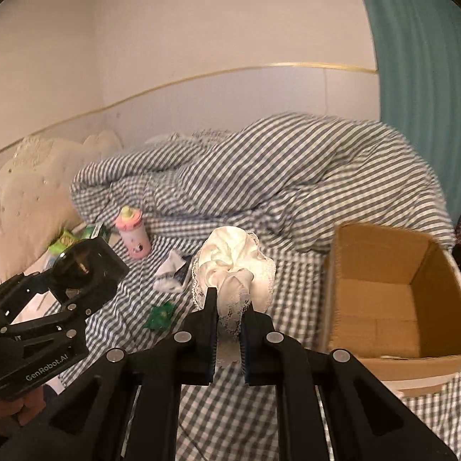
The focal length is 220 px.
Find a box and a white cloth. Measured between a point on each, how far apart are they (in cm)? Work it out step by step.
Box: at (396, 307), depth ~ 33.6 cm
White cloth: at (230, 263), depth ~ 13.1 cm
Difference across the image ~ 37.0 cm
Depth difference = 33.6 - 13.1 = 20.5 cm
Total distance = sqrt(difference across the image**2 + depth difference**2) = sqrt(37.0**2 + 20.5**2) = 42.3 cm
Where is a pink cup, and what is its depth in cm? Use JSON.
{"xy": [130, 226], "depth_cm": 57.3}
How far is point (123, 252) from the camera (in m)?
0.66
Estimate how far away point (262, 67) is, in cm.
98.0
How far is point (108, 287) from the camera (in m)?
0.15
